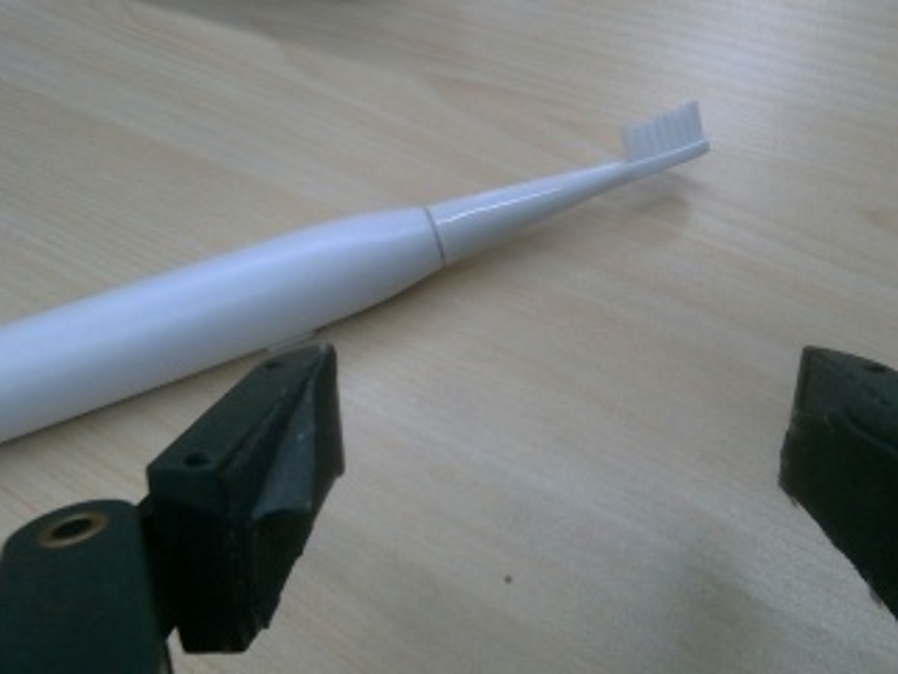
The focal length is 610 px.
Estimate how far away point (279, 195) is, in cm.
19.1
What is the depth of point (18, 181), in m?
0.206
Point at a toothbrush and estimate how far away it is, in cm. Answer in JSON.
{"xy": [51, 366], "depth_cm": 14.5}
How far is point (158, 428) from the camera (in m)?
0.153
